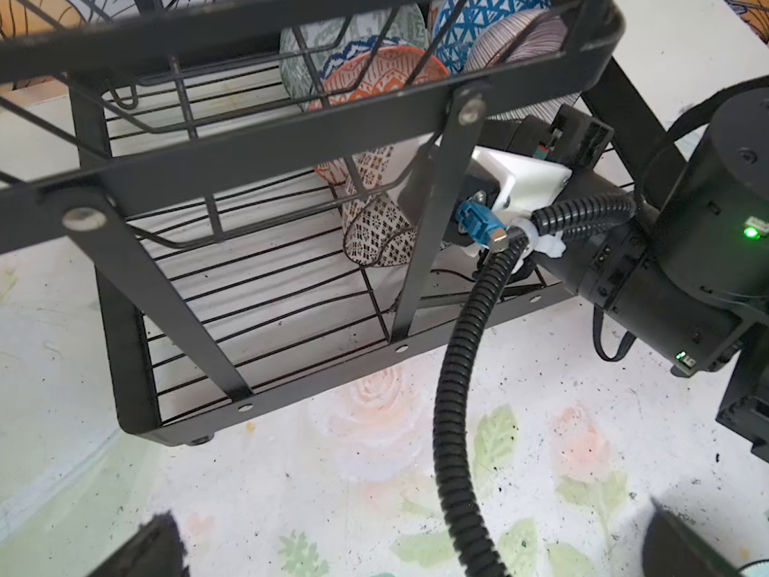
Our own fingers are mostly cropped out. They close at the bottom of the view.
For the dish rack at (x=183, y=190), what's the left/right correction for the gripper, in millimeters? 55 millimeters left
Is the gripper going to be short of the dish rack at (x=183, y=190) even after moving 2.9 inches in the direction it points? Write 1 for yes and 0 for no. 0
